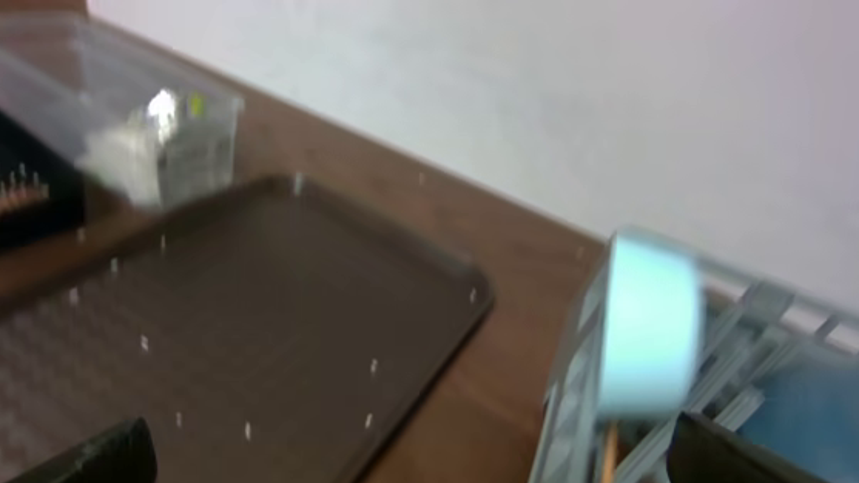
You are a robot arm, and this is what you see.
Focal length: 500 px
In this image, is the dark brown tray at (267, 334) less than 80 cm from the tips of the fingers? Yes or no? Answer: yes
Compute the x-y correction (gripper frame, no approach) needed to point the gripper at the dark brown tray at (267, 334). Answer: left 12.3 cm, down 14.4 cm
